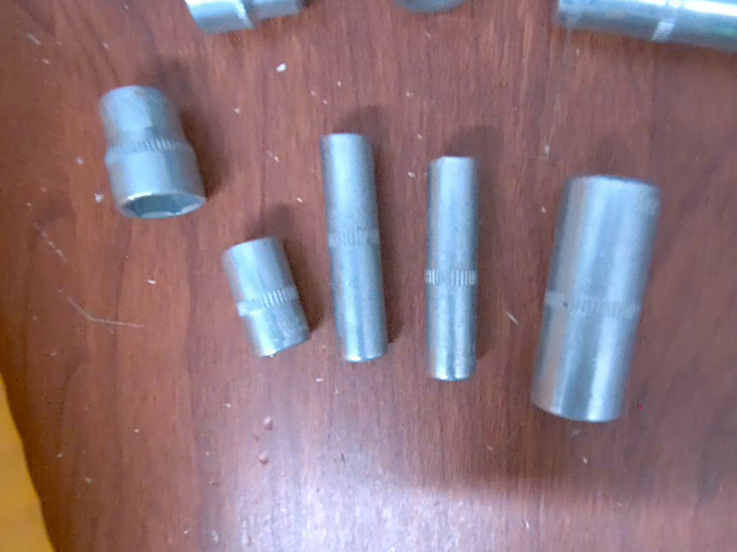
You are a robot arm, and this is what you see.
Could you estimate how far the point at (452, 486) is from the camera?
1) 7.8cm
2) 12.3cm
2
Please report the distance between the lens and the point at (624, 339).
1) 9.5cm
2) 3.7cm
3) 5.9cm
1
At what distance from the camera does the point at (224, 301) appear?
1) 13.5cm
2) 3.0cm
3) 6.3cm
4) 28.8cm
1
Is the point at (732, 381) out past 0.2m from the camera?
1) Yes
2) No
2
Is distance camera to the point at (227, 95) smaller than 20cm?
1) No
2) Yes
2
